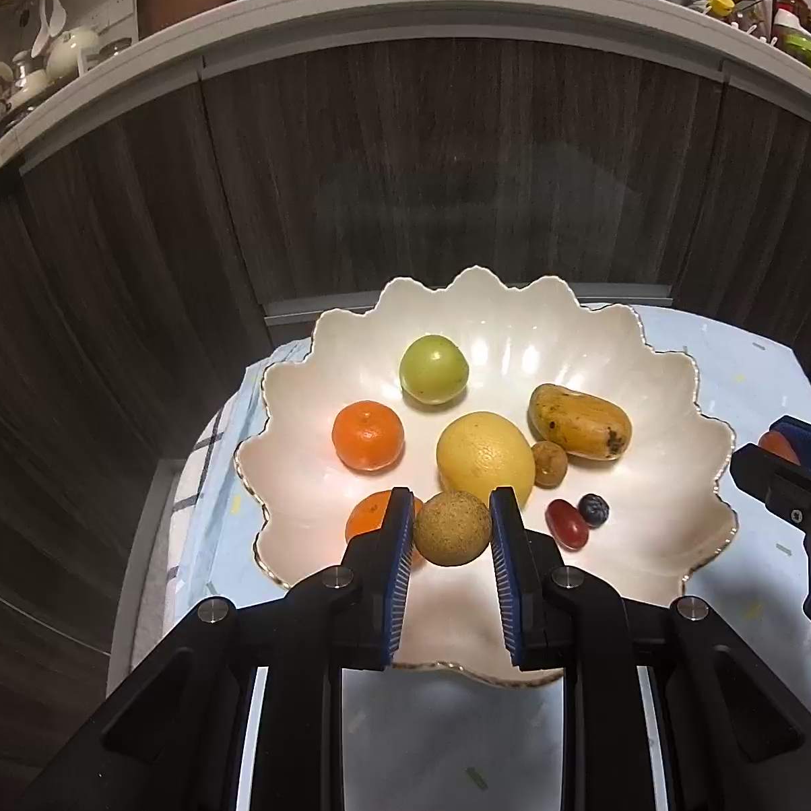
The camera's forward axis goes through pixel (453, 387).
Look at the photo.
Operator: Give me the signed offset of the yellow lemon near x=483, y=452 from the camera along each of the axes x right, y down, z forward, in centimetres.
Robot: (1.7, 3.0, 21.7)
Operator: Give the 3D coordinates of the blueberry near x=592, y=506 relative to the camera origin, in centimetres, with the axis convention x right, y down, z forward.
Robot: (8.4, 6.6, 23.0)
